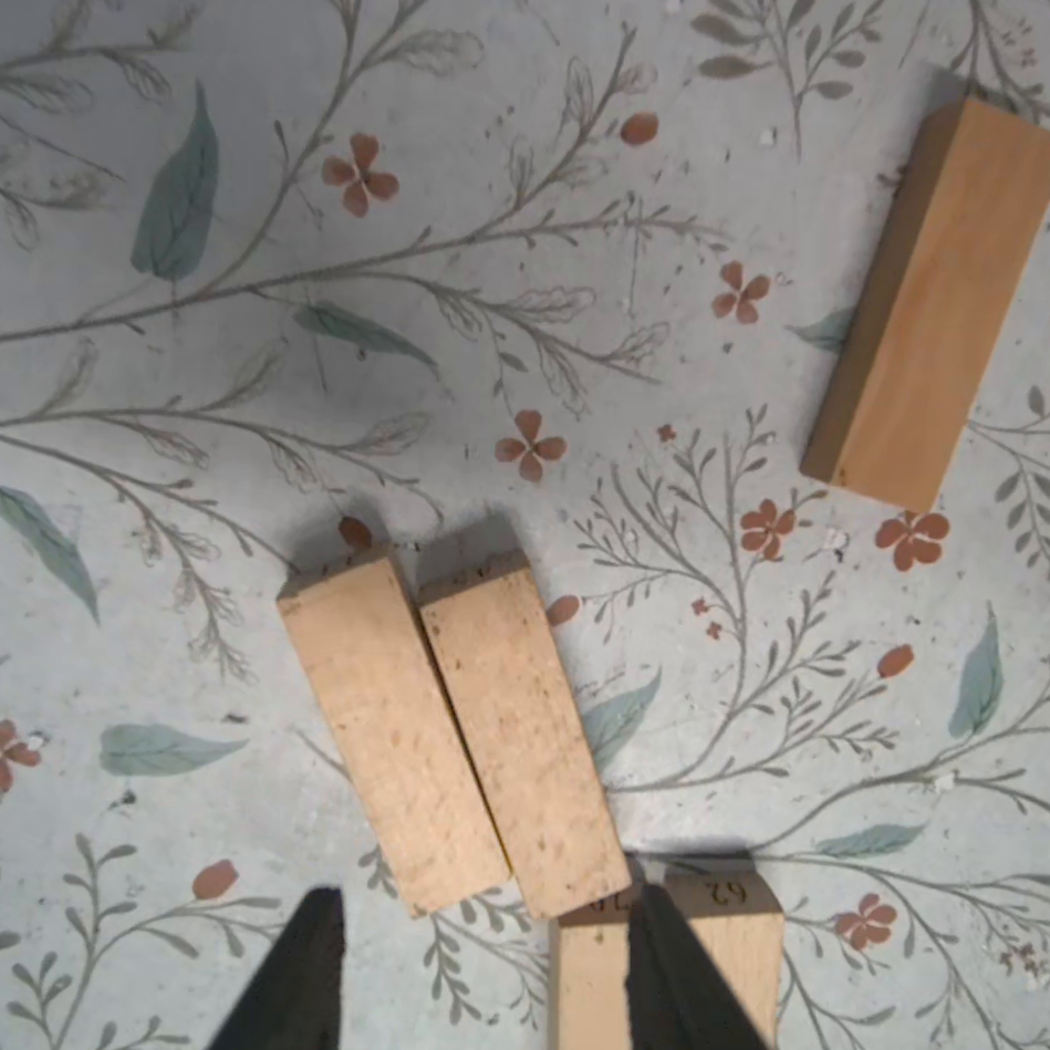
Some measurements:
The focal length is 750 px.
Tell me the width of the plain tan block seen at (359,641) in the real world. 2.4 cm
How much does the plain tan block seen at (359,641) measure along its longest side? 7.4 cm
